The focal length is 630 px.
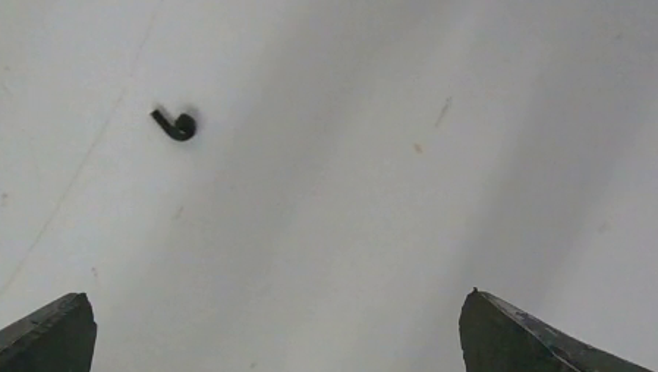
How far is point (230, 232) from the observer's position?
39.4 cm

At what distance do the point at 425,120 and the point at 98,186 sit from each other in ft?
0.725

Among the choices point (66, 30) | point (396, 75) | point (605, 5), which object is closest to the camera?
point (66, 30)

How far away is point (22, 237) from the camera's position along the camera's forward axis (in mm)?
363

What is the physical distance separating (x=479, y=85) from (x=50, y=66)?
0.948 ft

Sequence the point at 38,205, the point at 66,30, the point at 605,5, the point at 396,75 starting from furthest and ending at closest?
the point at 605,5
the point at 396,75
the point at 66,30
the point at 38,205

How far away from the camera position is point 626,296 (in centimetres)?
44.9

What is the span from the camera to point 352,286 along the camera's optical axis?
15.93 inches

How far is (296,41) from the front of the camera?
1.422 ft

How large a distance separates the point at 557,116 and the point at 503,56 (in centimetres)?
5.8

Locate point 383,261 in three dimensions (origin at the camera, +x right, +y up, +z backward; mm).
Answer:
(34, -50, -413)

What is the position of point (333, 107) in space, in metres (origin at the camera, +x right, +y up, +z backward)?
(0.002, 0.052, -0.429)

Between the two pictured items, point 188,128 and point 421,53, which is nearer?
point 188,128

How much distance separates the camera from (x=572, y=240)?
17.66 inches

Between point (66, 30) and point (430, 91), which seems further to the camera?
point (430, 91)

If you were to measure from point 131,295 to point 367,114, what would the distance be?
19.4cm

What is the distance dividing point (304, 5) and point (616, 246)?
275 mm

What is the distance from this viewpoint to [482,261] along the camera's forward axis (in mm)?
430

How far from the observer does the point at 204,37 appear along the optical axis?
0.419 metres

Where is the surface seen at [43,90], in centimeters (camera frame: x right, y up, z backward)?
(-17.9, 6.0, -38.6)

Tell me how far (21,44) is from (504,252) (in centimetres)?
34.3

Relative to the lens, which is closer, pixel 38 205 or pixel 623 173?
pixel 38 205

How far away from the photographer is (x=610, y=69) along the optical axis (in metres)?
0.487
